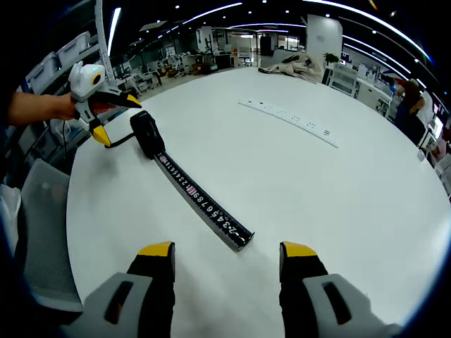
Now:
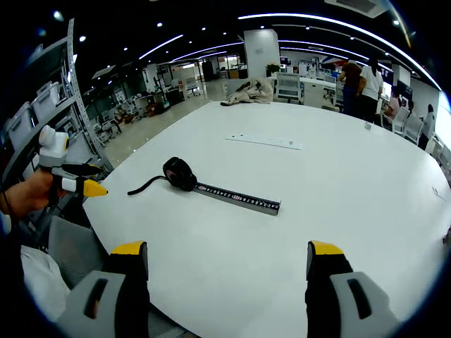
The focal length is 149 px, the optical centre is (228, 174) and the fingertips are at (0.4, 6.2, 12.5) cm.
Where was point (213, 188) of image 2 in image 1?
[174, 164]
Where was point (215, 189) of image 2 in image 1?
[175, 166]
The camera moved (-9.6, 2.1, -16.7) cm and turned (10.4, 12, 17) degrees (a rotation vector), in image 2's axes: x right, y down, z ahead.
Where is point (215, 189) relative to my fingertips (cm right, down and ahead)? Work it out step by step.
Match in image 1: (175, 166)
Lens distortion: small
Corrected for the turn = (175, 166) rotated by (-10.4, -12, -17) degrees = (140, 216)
Disparity in x = 140 - 215 = -75 px
Pixels from centre = 140 - 228 = -88 px
Depth = (focal length * move right - pixels from centre * move ahead) / disparity = (149 * (-9.6) - (-88) * (-16.7)) / (-75) = (-1430.4 - 1469.6) / (-75) = -2900 / (-75) = 38.7 cm
Right of the camera = (x - centre x) * depth / focal length = (215 - 228) * 38.7 / 149 = -3.4 cm
Down from the camera = (y - centre y) * depth / focal length = (189 - 174) * 38.7 / 149 = 3.9 cm
Offset = (right, down, depth) - fingertips = (-3.4, 3.9, 38.7) - (0.4, 6.2, 12.5) = (-3.8, -2.3, 26.2) cm
Between the fingers? no
